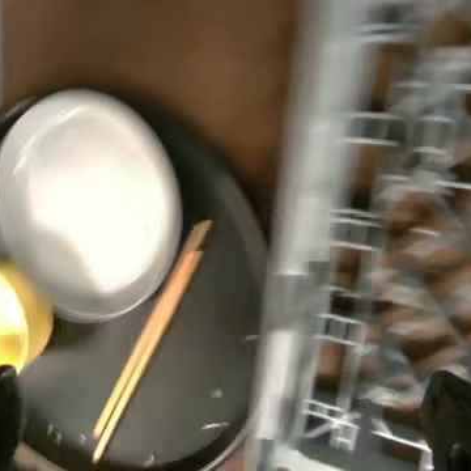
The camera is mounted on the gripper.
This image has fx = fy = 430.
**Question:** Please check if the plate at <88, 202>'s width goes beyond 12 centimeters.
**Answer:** yes

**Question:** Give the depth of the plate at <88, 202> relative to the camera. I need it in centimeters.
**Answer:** Maybe 37.3 centimeters.

